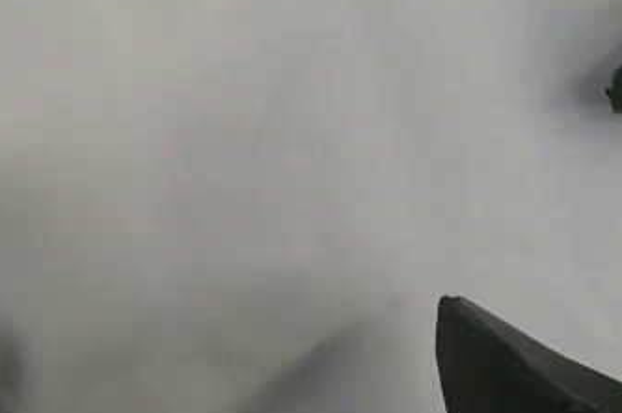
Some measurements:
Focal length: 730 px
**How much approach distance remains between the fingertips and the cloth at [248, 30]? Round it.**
around 8 cm

